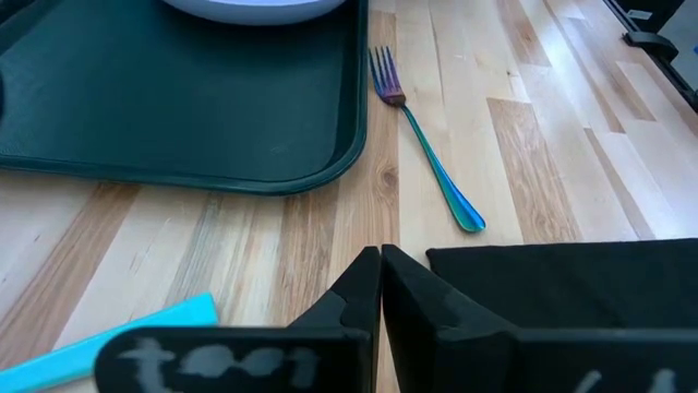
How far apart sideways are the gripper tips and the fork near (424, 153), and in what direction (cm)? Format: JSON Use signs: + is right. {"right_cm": 4.7}
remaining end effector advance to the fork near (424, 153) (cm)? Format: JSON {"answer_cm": 18.2}
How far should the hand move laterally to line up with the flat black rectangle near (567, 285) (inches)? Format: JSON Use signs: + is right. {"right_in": 4.9}
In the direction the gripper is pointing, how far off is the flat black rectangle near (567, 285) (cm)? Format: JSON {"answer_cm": 9.3}
